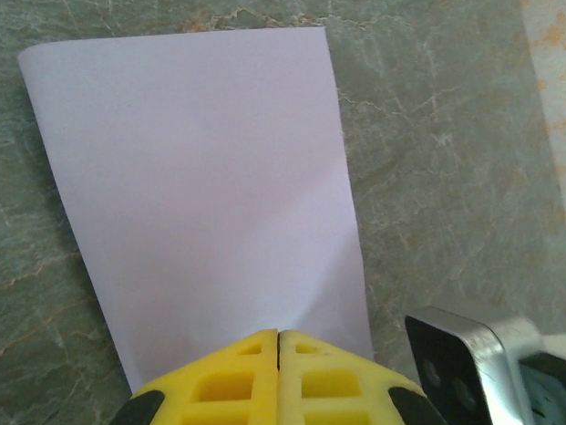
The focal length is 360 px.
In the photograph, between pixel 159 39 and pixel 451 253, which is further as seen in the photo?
pixel 451 253

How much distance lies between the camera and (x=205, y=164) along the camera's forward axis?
0.384 feet

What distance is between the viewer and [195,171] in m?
0.114

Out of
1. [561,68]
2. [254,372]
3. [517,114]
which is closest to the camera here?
[254,372]

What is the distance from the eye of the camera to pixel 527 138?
17.06 inches

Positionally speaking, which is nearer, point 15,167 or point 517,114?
point 15,167

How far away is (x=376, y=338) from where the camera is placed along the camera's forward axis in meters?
0.178

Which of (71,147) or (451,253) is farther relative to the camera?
(451,253)

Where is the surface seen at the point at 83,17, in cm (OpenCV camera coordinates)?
(-6.1, -6.0, 10.9)

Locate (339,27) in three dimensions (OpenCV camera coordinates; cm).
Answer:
(3.2, -10.3, 20.1)

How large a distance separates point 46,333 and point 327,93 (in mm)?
140

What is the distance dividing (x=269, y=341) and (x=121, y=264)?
0.046 m

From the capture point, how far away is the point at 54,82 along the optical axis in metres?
0.094

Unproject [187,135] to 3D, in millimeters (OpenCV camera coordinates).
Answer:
(-30, -25, 114)

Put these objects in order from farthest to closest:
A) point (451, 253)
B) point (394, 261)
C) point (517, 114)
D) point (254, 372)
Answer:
point (517, 114), point (451, 253), point (394, 261), point (254, 372)

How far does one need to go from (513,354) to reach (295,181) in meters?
0.089

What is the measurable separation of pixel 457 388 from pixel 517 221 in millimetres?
307

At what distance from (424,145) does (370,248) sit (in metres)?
0.102

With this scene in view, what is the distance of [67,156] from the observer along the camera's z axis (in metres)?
0.094

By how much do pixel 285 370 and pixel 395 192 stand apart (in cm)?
16.2

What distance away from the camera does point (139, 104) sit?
0.106 metres

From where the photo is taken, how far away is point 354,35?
8.25 inches

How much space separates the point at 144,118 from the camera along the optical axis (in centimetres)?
10.6
